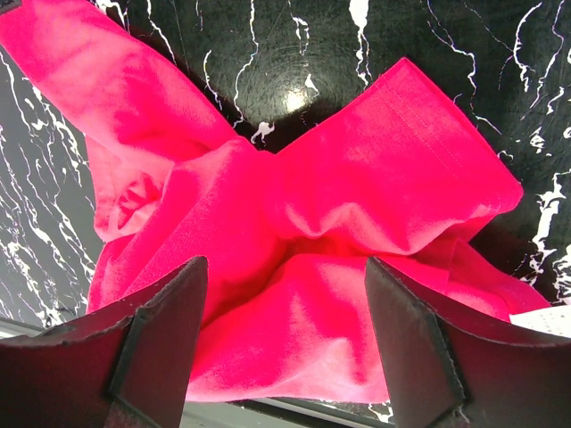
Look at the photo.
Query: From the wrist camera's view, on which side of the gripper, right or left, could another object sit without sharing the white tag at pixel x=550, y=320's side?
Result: left
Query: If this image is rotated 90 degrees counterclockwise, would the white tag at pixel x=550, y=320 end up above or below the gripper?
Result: above
